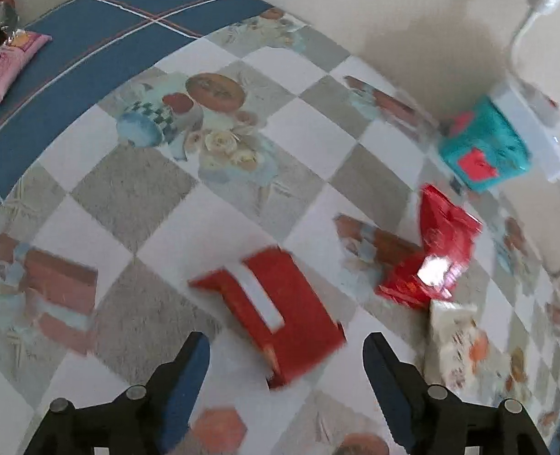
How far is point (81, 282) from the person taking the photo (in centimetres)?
13.2

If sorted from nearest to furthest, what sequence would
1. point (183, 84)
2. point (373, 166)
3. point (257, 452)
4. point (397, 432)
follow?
point (397, 432) → point (257, 452) → point (183, 84) → point (373, 166)

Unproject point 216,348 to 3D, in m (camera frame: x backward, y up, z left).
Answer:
(-0.144, -0.066, 0.036)

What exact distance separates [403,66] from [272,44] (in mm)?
157

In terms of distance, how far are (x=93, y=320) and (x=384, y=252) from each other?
0.661 feet

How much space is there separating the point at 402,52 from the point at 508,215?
25.5 cm

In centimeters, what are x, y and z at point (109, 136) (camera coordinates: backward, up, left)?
(-16.7, 6.9, 12.0)

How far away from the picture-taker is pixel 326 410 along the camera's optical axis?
147 millimetres

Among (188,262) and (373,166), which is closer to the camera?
(188,262)

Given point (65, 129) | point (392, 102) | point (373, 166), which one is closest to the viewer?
point (65, 129)

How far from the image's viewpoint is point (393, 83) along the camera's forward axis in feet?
0.966

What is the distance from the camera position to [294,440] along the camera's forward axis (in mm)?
135

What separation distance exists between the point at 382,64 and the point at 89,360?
1.315 feet

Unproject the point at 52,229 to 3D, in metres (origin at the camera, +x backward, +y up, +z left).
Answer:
(-0.135, 0.004, 0.143)

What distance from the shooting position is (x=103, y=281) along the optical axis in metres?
0.136

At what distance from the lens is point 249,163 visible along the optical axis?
0.192 metres

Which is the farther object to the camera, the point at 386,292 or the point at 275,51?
the point at 275,51

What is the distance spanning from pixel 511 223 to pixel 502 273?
0.310 ft

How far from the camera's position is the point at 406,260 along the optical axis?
0.584ft

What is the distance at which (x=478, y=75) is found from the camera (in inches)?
8.96

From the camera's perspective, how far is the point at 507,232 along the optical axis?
283mm

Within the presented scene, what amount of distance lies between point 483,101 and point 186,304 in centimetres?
32.9

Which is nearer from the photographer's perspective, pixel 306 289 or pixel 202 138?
pixel 306 289
